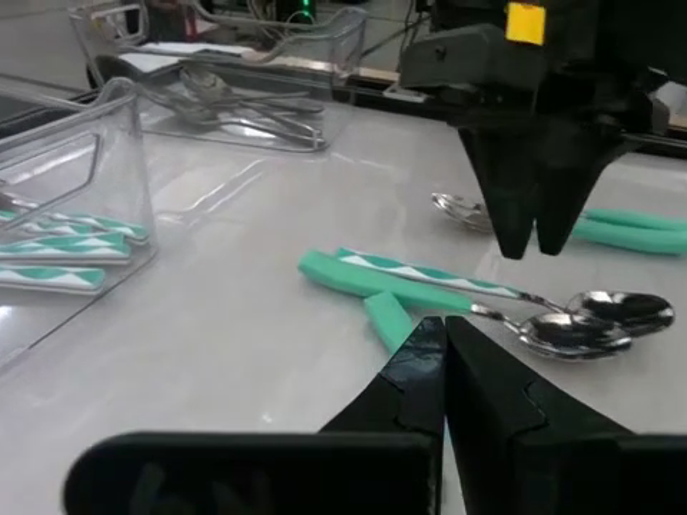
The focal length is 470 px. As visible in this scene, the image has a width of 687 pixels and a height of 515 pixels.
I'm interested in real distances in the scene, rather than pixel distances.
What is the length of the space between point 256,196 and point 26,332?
0.599 ft

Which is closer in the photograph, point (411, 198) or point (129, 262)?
point (129, 262)

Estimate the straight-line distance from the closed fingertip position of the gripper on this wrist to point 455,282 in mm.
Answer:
183

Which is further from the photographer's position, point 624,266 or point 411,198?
point 411,198

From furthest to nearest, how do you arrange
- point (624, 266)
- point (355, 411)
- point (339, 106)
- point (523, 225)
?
point (339, 106), point (624, 266), point (523, 225), point (355, 411)

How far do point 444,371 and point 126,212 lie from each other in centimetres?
31.8

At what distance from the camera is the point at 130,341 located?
0.262 meters

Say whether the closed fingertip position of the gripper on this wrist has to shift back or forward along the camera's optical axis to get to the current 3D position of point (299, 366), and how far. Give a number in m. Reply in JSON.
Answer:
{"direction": "forward", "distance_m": 0.138}

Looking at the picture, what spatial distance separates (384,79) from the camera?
2.008 feet

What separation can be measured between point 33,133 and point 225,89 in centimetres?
36.8

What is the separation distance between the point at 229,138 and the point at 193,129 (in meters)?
0.042

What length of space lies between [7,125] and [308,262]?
0.370 meters

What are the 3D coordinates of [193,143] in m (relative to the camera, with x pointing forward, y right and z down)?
(0.474, -0.145, -0.112)

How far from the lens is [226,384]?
0.237m

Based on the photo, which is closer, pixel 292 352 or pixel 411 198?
pixel 292 352

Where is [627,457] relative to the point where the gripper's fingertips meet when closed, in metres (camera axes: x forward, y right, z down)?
(-0.075, -0.001, -0.005)

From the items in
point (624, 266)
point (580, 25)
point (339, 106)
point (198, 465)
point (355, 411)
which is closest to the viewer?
point (198, 465)

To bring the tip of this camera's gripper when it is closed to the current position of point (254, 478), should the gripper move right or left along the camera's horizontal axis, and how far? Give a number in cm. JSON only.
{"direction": "left", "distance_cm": 2.9}

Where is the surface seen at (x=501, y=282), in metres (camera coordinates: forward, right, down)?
(0.300, 0.106, 0.017)

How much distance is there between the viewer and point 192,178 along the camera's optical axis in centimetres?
41.4

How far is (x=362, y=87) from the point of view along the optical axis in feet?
1.930

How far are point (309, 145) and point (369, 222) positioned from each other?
0.485 feet

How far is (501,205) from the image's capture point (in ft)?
0.765

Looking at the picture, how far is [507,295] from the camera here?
10.85 inches

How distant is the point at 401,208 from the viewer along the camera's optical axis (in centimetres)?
37.7

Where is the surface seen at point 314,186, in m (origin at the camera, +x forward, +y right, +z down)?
(0.406, -0.024, -0.061)

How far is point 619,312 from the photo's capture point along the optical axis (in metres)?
0.245
